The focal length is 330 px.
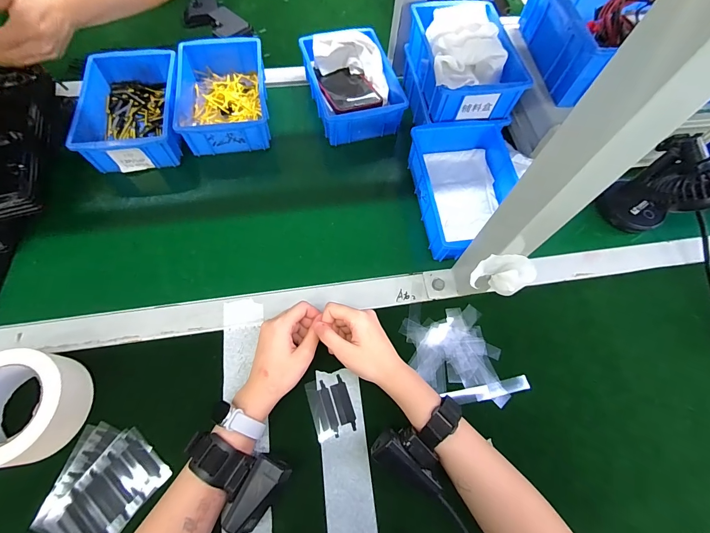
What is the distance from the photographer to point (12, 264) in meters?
0.425

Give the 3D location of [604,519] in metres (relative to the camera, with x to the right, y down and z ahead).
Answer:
(0.274, 0.277, 0.363)

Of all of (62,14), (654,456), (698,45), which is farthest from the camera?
(62,14)

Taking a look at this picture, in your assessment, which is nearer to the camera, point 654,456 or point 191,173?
point 654,456

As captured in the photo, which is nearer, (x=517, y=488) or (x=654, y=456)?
(x=517, y=488)

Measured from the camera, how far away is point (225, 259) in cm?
46.0

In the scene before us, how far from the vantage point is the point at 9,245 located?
16.87 inches

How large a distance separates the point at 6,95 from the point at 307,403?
2.143ft

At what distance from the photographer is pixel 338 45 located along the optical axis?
1.810 ft

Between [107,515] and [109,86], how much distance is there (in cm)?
60.8

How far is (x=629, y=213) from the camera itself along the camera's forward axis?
51.0 centimetres

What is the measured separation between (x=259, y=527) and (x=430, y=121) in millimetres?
553

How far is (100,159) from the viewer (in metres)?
0.473

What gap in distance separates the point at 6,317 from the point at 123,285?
13.0cm

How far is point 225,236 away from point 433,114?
0.355 meters

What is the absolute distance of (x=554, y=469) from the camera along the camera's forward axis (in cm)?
38.1

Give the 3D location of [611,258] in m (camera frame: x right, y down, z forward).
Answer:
(0.372, -0.012, 0.481)

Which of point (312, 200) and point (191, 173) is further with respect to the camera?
point (191, 173)

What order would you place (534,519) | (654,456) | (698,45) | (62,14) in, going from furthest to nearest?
(62,14) > (654,456) > (534,519) > (698,45)

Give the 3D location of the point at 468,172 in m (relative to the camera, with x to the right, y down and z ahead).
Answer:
(0.179, -0.149, 0.523)

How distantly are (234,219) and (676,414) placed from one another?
0.626 m

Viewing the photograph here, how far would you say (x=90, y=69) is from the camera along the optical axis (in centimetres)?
50.5

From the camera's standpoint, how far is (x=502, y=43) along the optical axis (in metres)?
0.497
